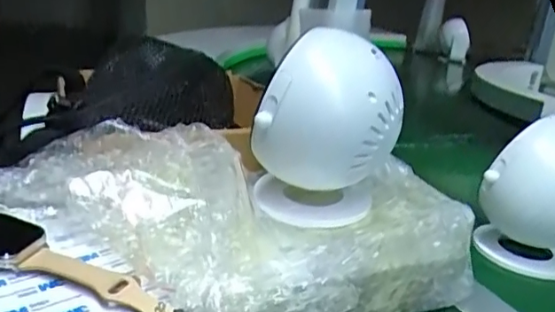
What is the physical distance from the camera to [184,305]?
284 millimetres

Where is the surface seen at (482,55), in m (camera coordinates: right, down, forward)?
(0.628, -0.308, 1.675)

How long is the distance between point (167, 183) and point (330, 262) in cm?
11.2

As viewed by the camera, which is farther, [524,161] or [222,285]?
[524,161]

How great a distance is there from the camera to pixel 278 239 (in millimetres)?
353

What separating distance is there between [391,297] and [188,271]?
13.2 centimetres

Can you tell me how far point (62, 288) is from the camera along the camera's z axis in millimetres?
287

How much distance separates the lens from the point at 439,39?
1.960 metres

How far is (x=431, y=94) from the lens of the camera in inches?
66.68

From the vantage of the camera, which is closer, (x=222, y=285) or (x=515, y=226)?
(x=222, y=285)

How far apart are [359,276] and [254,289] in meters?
0.070

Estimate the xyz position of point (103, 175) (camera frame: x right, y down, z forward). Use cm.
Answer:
(-10.6, 1.2, 33.3)

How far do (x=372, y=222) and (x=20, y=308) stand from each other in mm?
225

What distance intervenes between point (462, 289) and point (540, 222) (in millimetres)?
97

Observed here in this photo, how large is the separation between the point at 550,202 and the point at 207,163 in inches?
10.38

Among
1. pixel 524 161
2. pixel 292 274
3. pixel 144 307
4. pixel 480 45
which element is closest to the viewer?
pixel 144 307

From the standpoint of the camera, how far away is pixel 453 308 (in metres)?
0.372

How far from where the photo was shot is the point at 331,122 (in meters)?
0.339

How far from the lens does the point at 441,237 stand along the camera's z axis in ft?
1.125

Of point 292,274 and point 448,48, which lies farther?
point 448,48

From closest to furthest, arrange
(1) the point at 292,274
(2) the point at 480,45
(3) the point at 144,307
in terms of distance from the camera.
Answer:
(3) the point at 144,307, (1) the point at 292,274, (2) the point at 480,45

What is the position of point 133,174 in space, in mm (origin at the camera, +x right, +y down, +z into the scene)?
(-90, 11, 344)

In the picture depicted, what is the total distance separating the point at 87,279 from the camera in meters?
0.289
